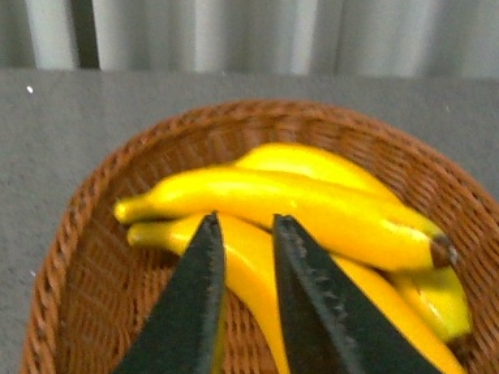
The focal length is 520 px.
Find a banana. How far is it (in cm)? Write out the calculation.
Pixel: (340, 215)
Edges: (152, 188), (450, 241)
Size in the image = √((450 − 152)² + (241 − 188)²) = 303 px
True size ≈ 17.8 cm
Depth = focal length × true size ÷ size in the image = 520 × 17.8 ÷ 303 = 30.5 cm
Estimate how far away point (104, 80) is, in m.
0.59
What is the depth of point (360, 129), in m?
0.38
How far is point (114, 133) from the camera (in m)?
0.49
